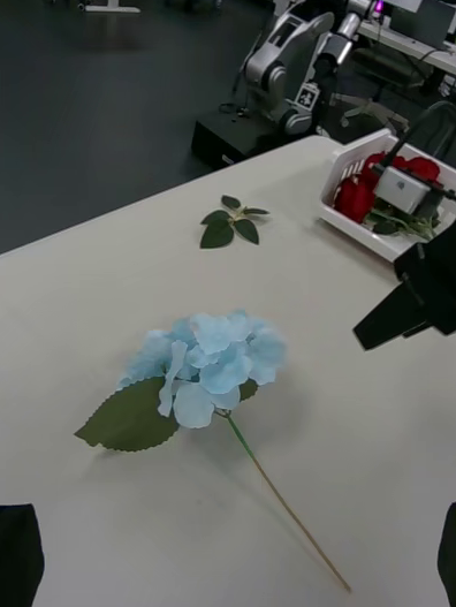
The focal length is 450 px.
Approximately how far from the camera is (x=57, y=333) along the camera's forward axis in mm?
499

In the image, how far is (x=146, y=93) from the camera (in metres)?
2.942

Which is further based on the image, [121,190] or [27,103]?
[27,103]

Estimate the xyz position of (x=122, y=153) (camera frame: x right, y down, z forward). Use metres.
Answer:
(-0.543, -0.775, 2.328)

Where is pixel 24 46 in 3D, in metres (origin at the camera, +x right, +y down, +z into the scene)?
(-1.365, -1.729, 3.013)

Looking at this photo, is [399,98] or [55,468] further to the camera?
[399,98]

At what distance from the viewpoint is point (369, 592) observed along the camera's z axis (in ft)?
1.267

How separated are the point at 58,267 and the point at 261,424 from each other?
1.033 ft

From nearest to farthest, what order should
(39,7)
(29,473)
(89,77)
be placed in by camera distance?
1. (29,473)
2. (89,77)
3. (39,7)

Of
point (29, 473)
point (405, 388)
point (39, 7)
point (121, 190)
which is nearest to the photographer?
point (29, 473)

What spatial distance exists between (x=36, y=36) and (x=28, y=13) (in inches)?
19.85

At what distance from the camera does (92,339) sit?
19.92 inches

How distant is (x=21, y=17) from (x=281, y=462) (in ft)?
13.322

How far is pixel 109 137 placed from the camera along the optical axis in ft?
7.945

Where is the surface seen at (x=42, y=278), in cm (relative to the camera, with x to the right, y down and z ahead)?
(-22.4, -3.1, 55.1)

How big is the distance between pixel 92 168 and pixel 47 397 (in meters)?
1.937

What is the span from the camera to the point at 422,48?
2546 mm

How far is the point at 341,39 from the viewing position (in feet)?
6.198

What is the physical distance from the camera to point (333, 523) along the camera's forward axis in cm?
42.2

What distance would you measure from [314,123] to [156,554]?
245.1 centimetres

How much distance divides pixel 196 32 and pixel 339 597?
4763mm

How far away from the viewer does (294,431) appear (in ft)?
1.584
